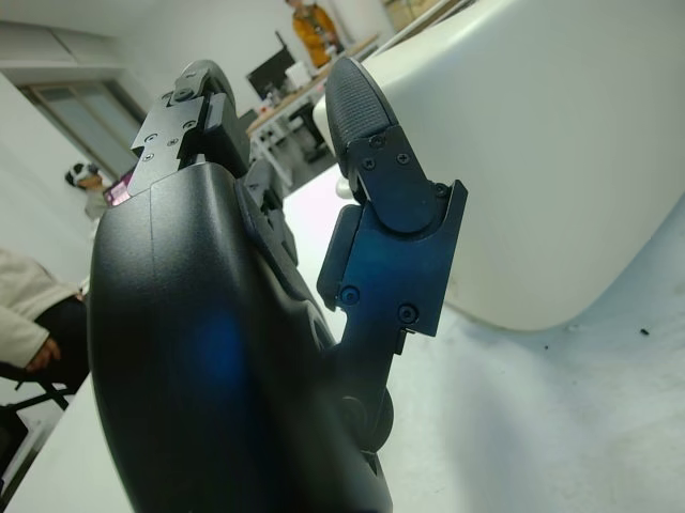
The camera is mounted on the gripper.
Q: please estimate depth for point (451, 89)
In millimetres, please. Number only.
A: 100
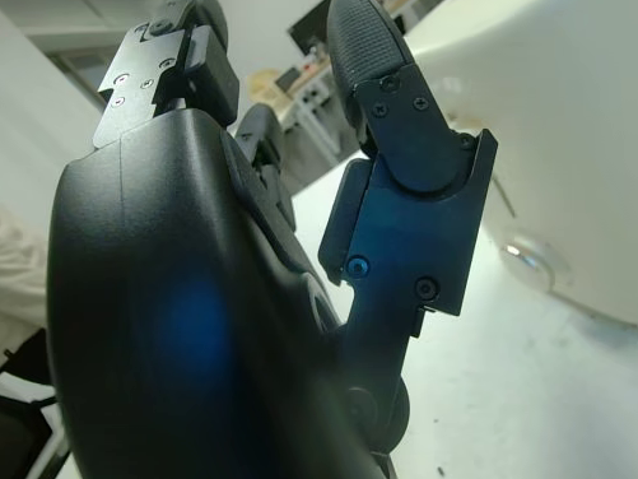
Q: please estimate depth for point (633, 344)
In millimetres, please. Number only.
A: 148
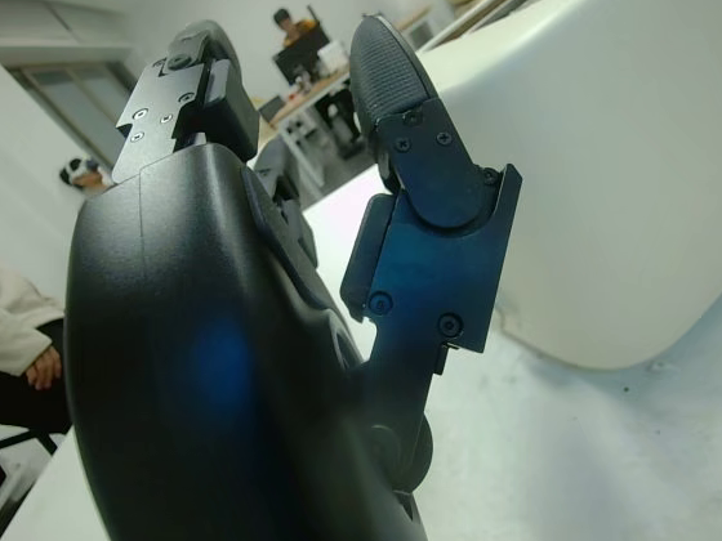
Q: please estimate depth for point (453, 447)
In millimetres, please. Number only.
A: 185
